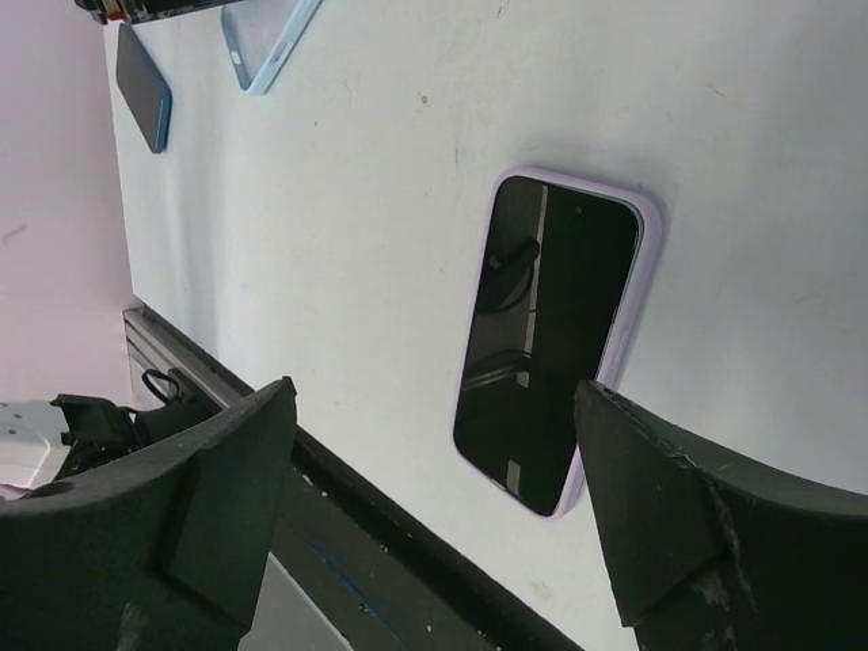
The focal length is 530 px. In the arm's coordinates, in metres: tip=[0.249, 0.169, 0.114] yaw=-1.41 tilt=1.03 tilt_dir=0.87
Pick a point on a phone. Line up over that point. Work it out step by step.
Phone: pixel (549, 339)
Spot straight below the gripper: (598, 344)
Offset right in the picture ≈ -0.023 m
Offset up in the picture ≈ -0.001 m
Picture right, in the arm's axes = (cos(yaw), sin(yaw)) = (cos(-1.41), sin(-1.41)) = (0.160, -0.987)
Picture up, in the arm's axes = (-sin(yaw), cos(yaw)) = (0.987, 0.160)
Move = offset right × picture right + offset up × picture up = -0.023 × (0.160, -0.987) + (-0.001) × (0.987, 0.160) = (-0.005, 0.023) m
Goal = tip + move = (0.249, 0.169) + (-0.005, 0.023) = (0.244, 0.192) m
Distance to move = √((-0.005)² + 0.023²) = 0.024 m
Lined up already (within 0.02 m)? 0.024 ≥ 0.02, so no
